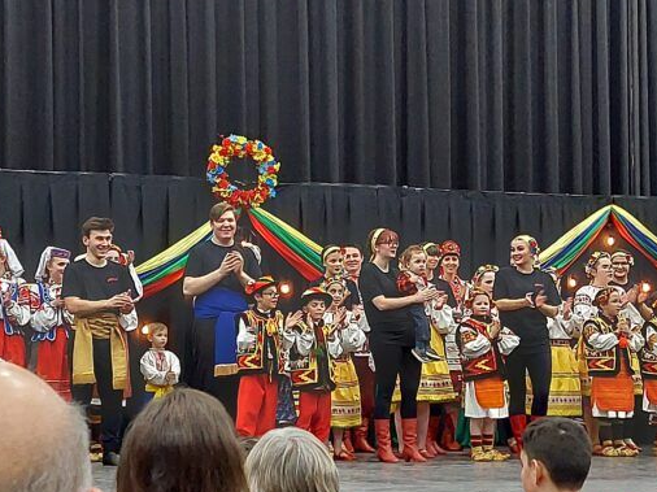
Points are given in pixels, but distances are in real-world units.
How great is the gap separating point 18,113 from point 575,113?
5711 millimetres

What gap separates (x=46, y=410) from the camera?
103 centimetres

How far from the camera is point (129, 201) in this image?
862cm

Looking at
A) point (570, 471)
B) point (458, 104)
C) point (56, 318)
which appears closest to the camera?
point (570, 471)

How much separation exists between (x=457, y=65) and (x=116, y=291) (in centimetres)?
537

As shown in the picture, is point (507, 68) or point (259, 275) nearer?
point (259, 275)

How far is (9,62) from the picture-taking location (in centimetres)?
1013

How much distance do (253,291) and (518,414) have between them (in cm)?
238

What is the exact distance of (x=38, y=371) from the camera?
302 inches

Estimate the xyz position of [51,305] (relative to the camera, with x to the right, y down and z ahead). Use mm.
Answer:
(-1914, 412, 7958)

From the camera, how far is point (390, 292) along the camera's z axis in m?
8.68

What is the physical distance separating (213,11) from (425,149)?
2.47 m

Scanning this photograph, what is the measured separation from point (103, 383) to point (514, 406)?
10.7ft

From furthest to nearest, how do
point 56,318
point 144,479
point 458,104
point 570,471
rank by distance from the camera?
point 458,104
point 56,318
point 570,471
point 144,479

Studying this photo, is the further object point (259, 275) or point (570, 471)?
point (259, 275)

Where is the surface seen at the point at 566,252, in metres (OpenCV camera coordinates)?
(2.01, 0.06, 9.82)

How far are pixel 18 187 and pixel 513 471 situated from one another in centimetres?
401

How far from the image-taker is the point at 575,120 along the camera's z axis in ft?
40.2

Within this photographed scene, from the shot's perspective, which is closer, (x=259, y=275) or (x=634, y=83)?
(x=259, y=275)

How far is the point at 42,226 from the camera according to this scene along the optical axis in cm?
837

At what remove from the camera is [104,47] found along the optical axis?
420 inches

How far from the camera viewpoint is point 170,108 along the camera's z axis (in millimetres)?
10755

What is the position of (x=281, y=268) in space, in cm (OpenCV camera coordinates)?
(-36, 17, 881)
